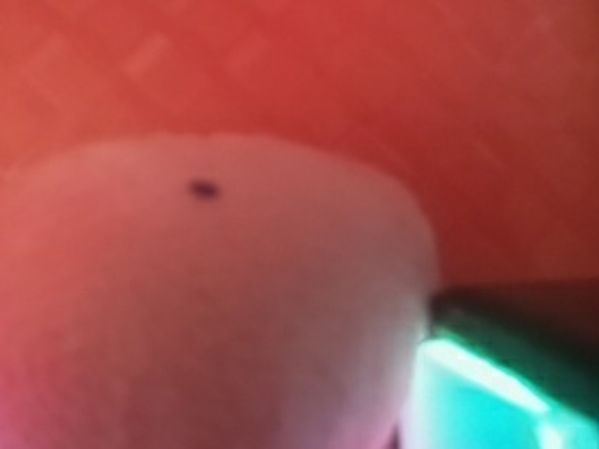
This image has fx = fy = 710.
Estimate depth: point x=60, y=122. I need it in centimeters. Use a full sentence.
The distance between the lens and point x=60, y=122 is 7.5 centimeters.
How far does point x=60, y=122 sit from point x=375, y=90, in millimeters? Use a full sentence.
distance from point x=375, y=90 to point x=60, y=122 is roughly 36 millimeters
